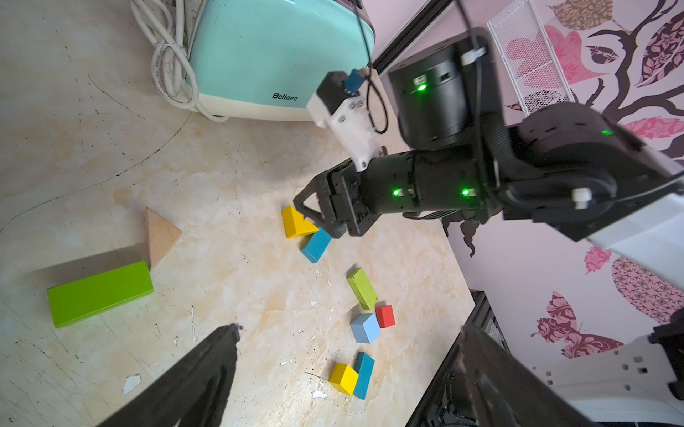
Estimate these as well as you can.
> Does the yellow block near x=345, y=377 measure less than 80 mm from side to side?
yes
